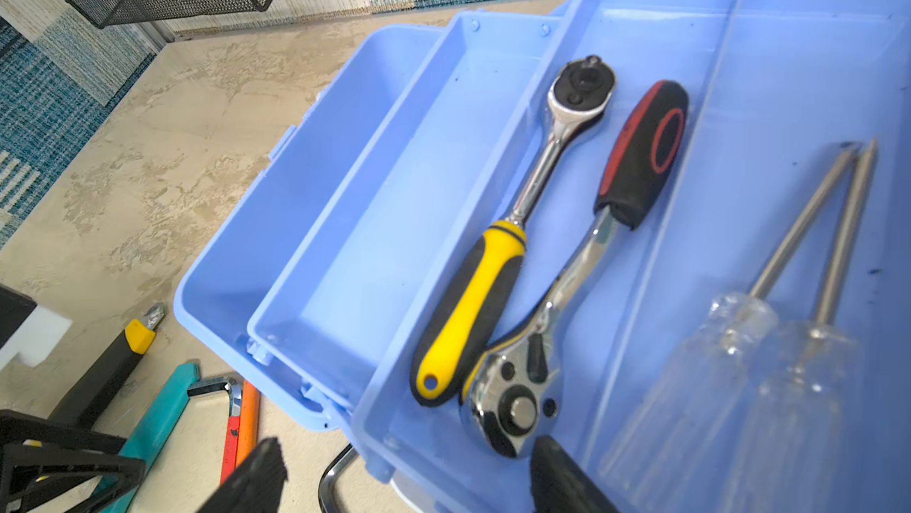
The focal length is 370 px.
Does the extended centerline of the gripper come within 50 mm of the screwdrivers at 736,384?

No

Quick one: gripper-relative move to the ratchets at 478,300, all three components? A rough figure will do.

25 mm right / 19 mm up / 41 mm forward

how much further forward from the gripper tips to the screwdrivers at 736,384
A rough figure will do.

11 mm

